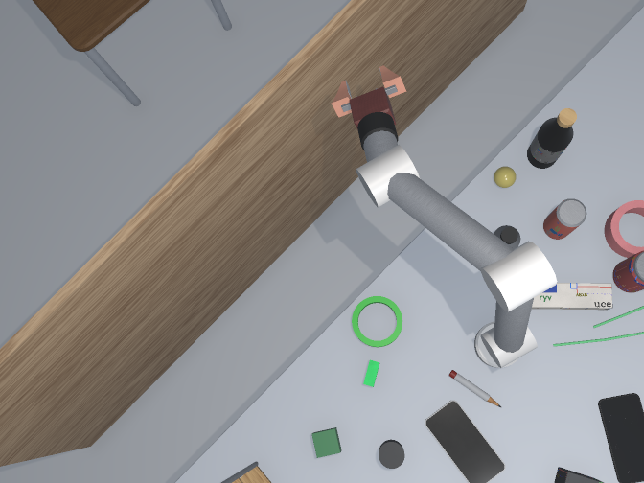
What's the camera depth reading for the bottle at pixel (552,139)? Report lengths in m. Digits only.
1.44
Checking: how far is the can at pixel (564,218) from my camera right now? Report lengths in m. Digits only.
1.44
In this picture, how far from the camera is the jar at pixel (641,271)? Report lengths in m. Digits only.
1.40
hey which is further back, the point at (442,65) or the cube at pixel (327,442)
point at (442,65)
